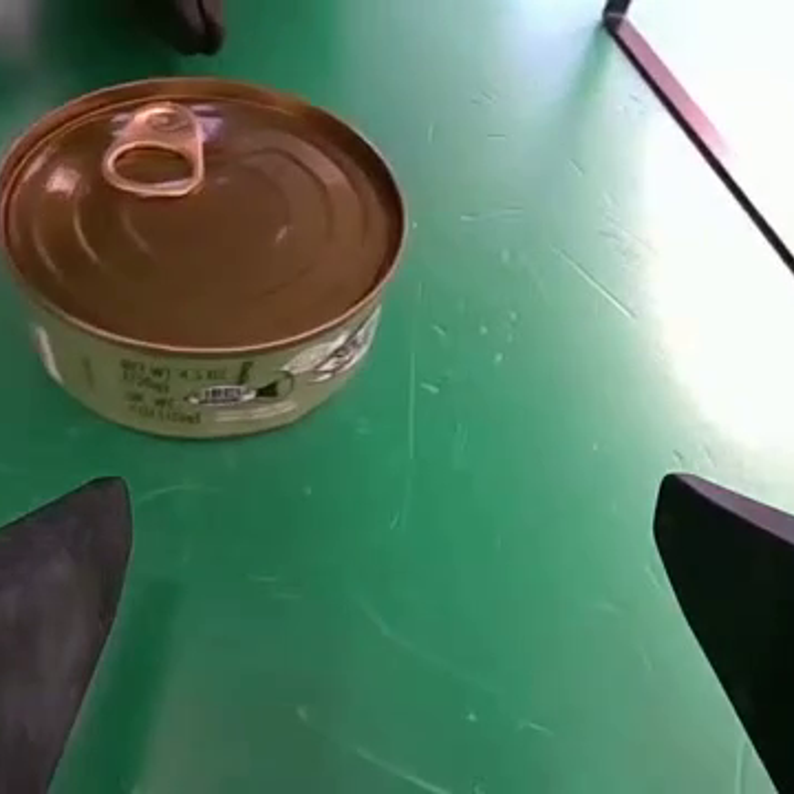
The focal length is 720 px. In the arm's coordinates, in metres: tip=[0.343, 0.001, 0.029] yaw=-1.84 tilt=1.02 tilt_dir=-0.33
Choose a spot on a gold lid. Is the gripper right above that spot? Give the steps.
Gold lid: at (201, 210)
Where the gripper would land: (375, 617)
Error right in the image: about -0.043 m
Error up in the image: about 0.076 m
Image right, in the arm's axes = (cos(yaw), sin(yaw)) = (cos(-1.84), sin(-1.84)) = (-0.266, -0.964)
Image up, in the arm's axes = (-sin(yaw), cos(yaw)) = (0.964, -0.266)
Move = error right * image right + error up * image up = -0.043 * (-0.266, -0.964) + 0.076 * (0.964, -0.266) = (0.085, 0.021) m
New position = tip + move = (0.343, 0.001) + (0.085, 0.021) = (0.428, 0.022) m
Length of the move = sqrt(0.085^2 + 0.021^2) = 0.088 m
Lined up (within 0.02 m)? 0.088 >= 0.02, so no
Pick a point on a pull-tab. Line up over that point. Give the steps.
Pull-tab: at (162, 129)
Where the gripper would land: (375, 617)
Error right in the image: about -0.054 m
Error up in the image: about 0.099 m
Image right, in the arm's axes = (cos(yaw), sin(yaw)) = (cos(-1.84), sin(-1.84)) = (-0.266, -0.964)
Image up, in the arm's axes = (-sin(yaw), cos(yaw)) = (0.964, -0.266)
Move = error right * image right + error up * image up = -0.054 * (-0.266, -0.964) + 0.099 * (0.964, -0.266) = (0.110, 0.026) m
New position = tip + move = (0.343, 0.001) + (0.110, 0.026) = (0.453, 0.027) m
Length of the move = sqrt(0.110^2 + 0.026^2) = 0.113 m
Already lined up (within 0.02 m)? 0.113 >= 0.02, so no
